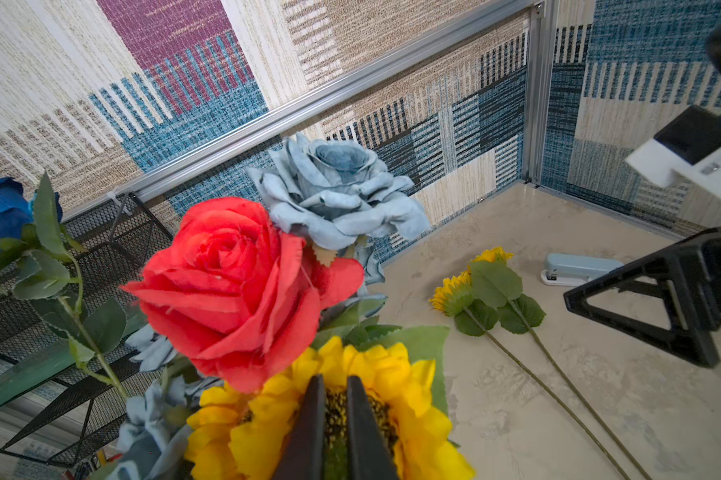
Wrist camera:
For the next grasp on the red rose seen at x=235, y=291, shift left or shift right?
left
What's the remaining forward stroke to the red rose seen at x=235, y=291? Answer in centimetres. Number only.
1.6
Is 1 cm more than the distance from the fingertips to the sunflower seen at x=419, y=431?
no
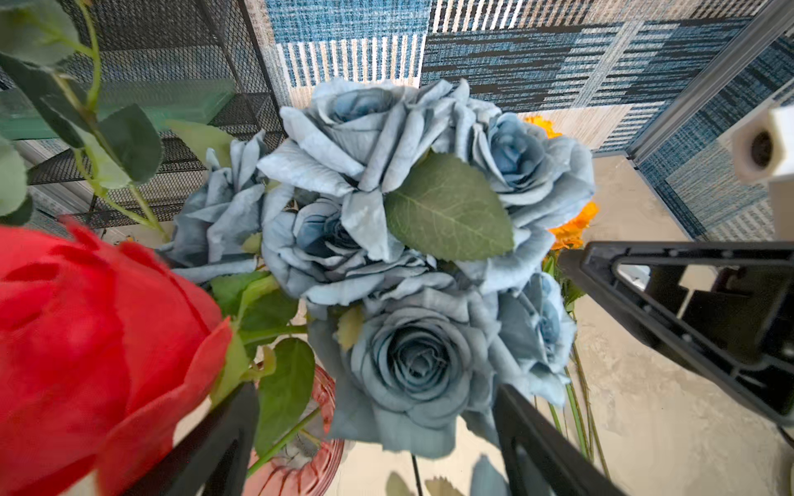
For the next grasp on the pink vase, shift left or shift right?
left
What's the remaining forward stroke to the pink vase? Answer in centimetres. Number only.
4.8
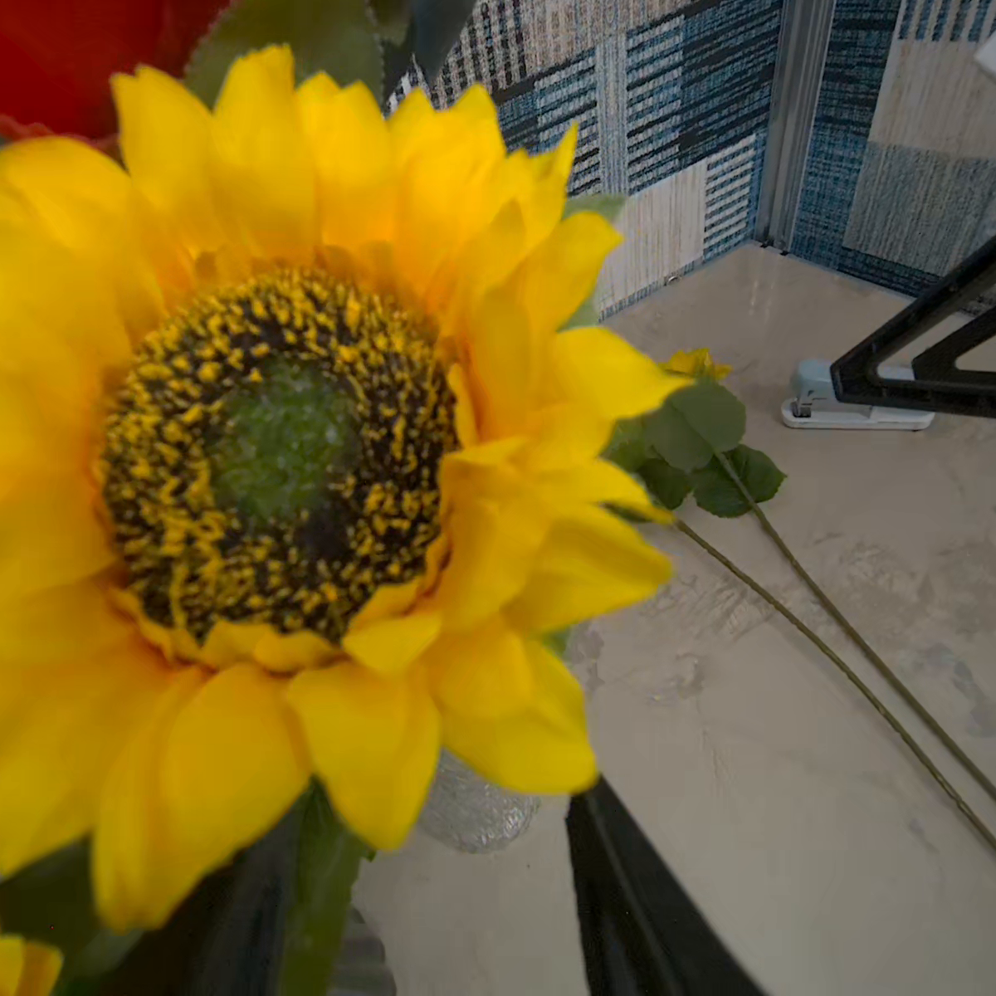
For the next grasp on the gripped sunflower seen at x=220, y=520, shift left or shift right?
left
